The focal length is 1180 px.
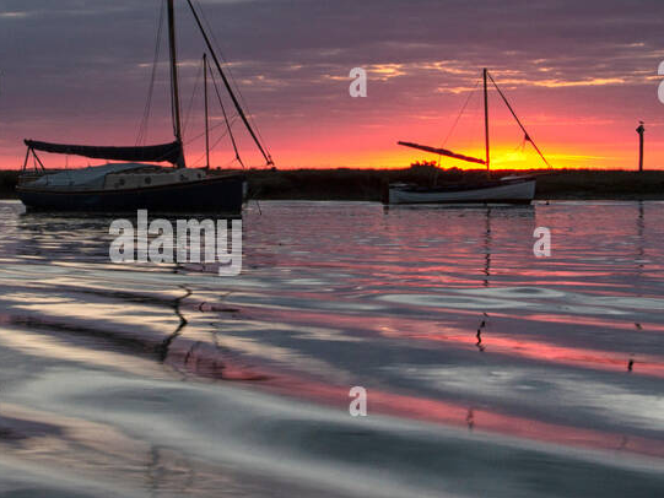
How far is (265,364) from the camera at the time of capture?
13.4 m

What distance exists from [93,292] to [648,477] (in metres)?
15.3

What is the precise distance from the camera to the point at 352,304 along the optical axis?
20230 millimetres

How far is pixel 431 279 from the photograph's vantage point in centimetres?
2621

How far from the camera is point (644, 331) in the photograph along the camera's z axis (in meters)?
16.9

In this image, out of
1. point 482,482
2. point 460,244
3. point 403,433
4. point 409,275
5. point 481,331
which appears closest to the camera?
point 482,482

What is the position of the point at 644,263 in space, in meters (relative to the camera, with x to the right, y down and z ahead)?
(8.01, 0.40, 32.00)

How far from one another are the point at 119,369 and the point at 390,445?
4.44 meters

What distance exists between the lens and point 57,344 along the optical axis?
48.6 ft

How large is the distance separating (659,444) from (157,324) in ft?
30.1

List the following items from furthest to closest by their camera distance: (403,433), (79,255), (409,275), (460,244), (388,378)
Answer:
1. (460,244)
2. (79,255)
3. (409,275)
4. (388,378)
5. (403,433)

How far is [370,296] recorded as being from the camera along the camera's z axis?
21872 mm

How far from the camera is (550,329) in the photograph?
17076 mm

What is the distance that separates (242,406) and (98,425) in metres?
1.50

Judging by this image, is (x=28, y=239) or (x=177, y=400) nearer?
(x=177, y=400)

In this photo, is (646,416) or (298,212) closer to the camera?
(646,416)

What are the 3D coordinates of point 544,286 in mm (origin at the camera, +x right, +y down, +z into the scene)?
(4179, 765, 24347)

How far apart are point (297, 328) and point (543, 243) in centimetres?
2550

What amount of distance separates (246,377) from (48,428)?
319 cm

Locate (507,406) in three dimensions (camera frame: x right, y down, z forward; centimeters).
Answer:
(159, 145, 1107)

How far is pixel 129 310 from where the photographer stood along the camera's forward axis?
19189 mm

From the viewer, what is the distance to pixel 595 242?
1688 inches

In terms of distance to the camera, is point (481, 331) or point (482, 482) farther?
point (481, 331)
